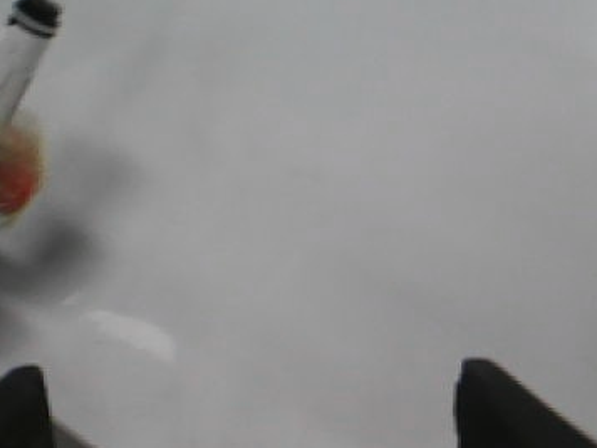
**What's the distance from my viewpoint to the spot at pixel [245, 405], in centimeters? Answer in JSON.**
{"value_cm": 30.6}

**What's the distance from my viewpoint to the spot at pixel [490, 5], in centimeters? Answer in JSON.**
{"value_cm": 30.1}

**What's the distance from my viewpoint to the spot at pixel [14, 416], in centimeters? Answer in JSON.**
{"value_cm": 9.5}

